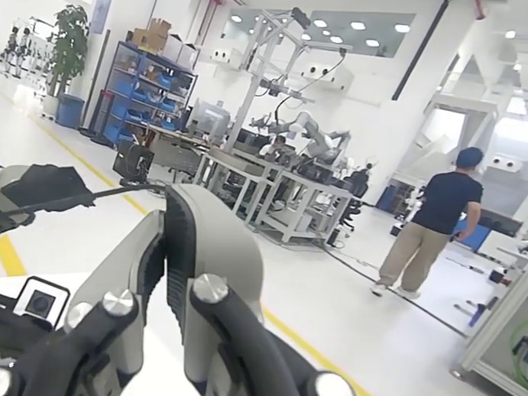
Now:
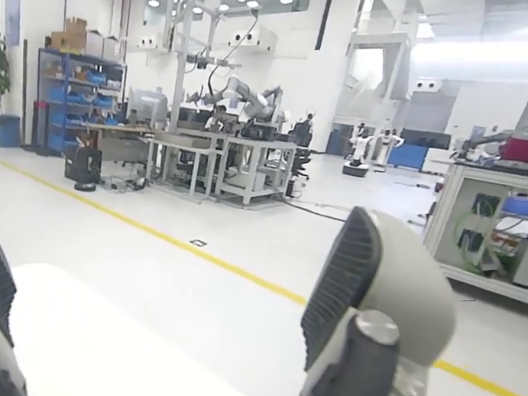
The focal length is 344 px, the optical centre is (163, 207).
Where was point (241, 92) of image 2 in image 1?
[309, 129]
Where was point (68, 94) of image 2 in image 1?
[135, 90]
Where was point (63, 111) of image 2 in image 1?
[125, 106]
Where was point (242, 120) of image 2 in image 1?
[300, 155]
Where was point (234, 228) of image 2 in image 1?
[267, 264]
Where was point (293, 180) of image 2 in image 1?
[338, 228]
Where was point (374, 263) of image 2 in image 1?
moved
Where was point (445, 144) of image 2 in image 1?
[511, 231]
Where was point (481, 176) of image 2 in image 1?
out of view
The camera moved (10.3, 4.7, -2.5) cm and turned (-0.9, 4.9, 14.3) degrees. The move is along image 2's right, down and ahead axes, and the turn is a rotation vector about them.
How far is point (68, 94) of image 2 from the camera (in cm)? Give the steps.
In image 1: (135, 90)
Lens distortion: small
With the camera's turn undone = (135, 90) rotated by (0.9, -4.9, -14.3) degrees = (76, 97)
Parallax in x = 76 - 68 = 8 px, too small to triangulate
Estimated depth ≈ 501.4 cm
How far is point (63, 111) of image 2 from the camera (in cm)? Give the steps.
In image 1: (125, 106)
Lens distortion: small
With the camera's turn undone = (125, 106) rotated by (0.9, -4.9, -14.3) degrees = (70, 115)
Parallax in x = 70 - 63 = 7 px, too small to triangulate
Estimated depth ≈ 500.3 cm
